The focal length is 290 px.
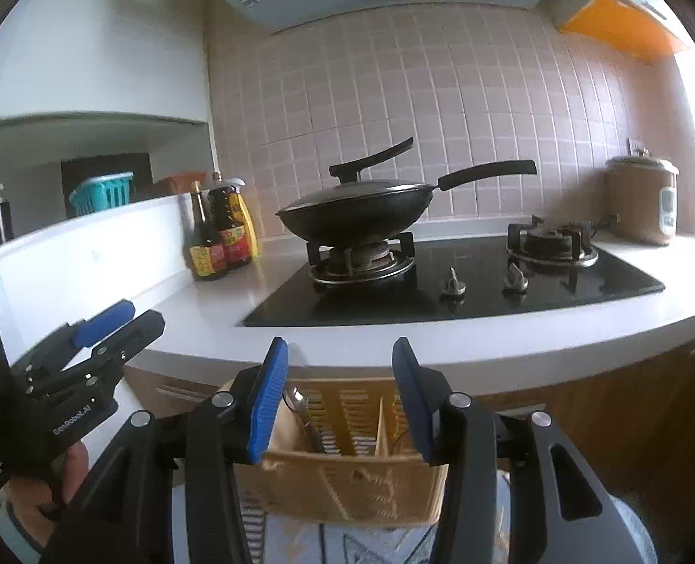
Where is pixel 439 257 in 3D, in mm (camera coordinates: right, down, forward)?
(192, -49, 568)

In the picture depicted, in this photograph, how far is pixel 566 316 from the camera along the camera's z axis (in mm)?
280

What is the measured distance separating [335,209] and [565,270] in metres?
0.42

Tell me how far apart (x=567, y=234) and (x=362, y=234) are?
39.9 cm

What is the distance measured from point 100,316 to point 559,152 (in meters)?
1.04

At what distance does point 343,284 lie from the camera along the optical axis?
1.661ft

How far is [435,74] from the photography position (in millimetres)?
623

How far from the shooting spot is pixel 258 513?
21.7 centimetres

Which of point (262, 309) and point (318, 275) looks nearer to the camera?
point (262, 309)

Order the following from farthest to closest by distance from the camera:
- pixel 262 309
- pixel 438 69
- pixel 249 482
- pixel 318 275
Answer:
pixel 438 69
pixel 318 275
pixel 262 309
pixel 249 482

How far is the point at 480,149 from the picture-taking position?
0.68 metres

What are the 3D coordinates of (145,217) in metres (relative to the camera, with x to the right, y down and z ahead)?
(-0.496, -0.157, 0.559)

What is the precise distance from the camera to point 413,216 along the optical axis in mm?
477

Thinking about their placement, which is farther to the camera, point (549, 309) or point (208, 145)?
point (208, 145)

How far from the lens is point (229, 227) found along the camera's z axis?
745 mm

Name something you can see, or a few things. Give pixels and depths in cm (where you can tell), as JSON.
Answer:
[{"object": "rice cooker", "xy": [642, 204]}, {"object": "white counter", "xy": [212, 328], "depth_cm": 41.6}, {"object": "metal utensil", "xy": [304, 416], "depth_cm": 22.6}, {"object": "lidded black wok", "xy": [356, 208], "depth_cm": 42.0}, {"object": "yellow slotted utensil holder", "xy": [356, 476], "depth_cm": 15.2}, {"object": "teal basket", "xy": [104, 191], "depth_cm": 50.7}]

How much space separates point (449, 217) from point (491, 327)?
0.54 metres

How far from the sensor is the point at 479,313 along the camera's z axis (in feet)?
1.10
